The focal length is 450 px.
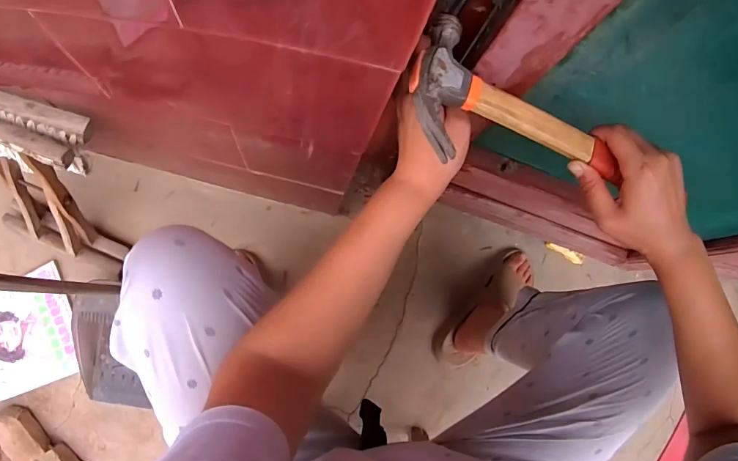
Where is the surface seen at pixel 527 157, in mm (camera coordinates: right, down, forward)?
(217, -95, 581)

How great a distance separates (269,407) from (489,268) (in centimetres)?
62.7

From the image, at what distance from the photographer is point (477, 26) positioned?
14.17 inches

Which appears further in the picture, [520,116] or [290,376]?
[290,376]

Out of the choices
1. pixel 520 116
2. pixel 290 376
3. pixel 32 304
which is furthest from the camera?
pixel 32 304

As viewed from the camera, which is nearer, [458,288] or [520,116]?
[520,116]

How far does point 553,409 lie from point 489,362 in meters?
0.421

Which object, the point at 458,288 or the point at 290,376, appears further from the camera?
the point at 458,288

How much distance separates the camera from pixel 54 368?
2.424ft

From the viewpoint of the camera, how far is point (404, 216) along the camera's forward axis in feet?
1.290

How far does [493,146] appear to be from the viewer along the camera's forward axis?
1.870 feet

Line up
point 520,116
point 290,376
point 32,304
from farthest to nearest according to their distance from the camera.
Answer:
point 32,304
point 290,376
point 520,116

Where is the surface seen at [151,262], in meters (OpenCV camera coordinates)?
(-0.185, 0.031, 0.354)

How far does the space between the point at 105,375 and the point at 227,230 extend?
393 mm

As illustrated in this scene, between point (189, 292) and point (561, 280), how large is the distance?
0.805 meters

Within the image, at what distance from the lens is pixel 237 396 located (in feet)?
1.115

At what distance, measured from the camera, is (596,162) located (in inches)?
13.14

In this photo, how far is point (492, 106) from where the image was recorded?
12.53 inches

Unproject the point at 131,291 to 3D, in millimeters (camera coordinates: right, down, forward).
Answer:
(-204, 58, 351)

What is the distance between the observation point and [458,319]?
0.857 meters

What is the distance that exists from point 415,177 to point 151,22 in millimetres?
578

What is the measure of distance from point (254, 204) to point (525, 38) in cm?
66.8

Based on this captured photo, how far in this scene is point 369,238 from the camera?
38.7 centimetres
